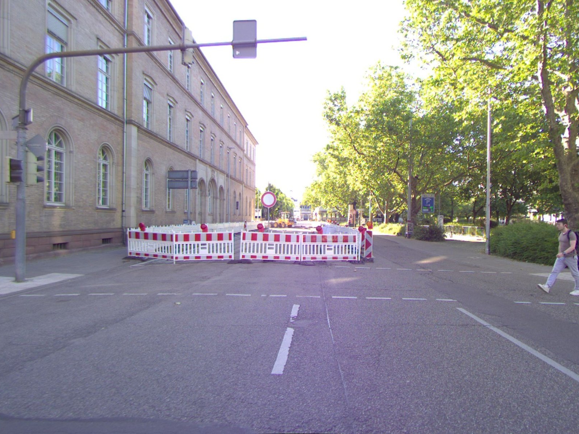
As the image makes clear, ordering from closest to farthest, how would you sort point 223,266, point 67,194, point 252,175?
point 223,266 < point 67,194 < point 252,175

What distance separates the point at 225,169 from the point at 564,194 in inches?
1270

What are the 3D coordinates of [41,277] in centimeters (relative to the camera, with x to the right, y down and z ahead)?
(-615, 144, 905)

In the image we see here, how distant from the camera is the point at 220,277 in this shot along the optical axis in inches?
342

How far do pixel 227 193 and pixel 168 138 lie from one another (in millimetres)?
16010

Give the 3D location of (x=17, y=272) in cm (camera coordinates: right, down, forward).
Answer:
(-660, 131, 887)

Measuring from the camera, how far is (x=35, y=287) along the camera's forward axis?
790 cm

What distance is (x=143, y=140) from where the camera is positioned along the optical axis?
19445 millimetres

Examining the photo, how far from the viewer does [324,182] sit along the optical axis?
63.2m

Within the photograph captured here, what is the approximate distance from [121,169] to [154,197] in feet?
11.4

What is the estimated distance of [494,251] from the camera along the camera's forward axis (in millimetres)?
16600

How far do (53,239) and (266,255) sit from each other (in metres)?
7.65

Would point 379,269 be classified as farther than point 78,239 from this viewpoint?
No

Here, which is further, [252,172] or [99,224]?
[252,172]

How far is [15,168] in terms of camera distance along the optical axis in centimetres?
866

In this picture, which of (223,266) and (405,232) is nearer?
(223,266)

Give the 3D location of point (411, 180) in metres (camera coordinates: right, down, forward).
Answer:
(11.54, -3.30, 33.19)

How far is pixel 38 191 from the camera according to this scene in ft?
40.6

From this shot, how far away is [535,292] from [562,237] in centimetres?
147

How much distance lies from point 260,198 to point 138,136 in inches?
360

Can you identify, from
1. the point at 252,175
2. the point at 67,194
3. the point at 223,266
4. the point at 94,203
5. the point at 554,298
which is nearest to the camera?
the point at 554,298

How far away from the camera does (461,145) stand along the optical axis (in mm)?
24766

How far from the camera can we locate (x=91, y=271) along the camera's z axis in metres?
10.3
